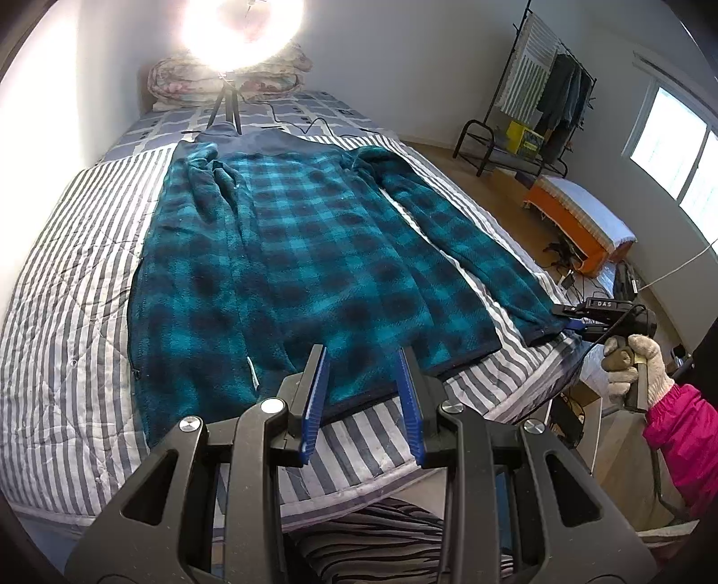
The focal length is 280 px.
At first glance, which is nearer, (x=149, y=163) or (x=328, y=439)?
(x=328, y=439)

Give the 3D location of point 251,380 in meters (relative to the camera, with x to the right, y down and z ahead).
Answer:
(-0.089, 0.076, 0.205)

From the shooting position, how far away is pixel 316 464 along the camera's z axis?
18.6 cm

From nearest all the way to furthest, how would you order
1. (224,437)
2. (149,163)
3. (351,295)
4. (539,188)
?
(224,437)
(351,295)
(149,163)
(539,188)

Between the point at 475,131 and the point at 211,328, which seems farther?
the point at 475,131

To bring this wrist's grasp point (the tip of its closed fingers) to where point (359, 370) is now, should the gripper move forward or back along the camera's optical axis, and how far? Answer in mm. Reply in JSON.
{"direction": "forward", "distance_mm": 111}

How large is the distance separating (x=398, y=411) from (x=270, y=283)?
0.185 m

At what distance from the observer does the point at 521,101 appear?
1.584 m

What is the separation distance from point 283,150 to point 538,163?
279.6cm

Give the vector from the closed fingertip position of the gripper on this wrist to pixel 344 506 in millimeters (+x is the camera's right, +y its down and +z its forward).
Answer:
(-12, 142, 38)

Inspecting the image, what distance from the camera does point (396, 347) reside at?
0.866ft

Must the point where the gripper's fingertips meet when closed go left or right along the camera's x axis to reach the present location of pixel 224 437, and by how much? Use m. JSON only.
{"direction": "left", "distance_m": 0.040}

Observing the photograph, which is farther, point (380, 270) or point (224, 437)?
point (380, 270)

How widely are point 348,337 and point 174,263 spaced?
0.209m

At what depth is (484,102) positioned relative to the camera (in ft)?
5.748

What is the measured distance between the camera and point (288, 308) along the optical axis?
0.893 ft

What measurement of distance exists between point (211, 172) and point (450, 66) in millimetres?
2000

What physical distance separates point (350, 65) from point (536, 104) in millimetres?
1654

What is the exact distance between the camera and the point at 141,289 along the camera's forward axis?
22.3cm

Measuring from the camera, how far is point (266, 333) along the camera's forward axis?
236 mm

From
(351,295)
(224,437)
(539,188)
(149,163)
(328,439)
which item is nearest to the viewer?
(224,437)

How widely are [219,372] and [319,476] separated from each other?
118 millimetres

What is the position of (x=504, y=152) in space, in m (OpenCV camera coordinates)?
(1.244, -1.153, 1.904)

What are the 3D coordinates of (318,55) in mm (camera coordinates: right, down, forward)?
(-242, -1371, 1183)

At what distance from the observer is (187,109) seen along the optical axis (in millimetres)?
811

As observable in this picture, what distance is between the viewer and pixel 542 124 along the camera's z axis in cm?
182.7

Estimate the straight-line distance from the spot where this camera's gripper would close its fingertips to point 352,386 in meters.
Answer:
0.113
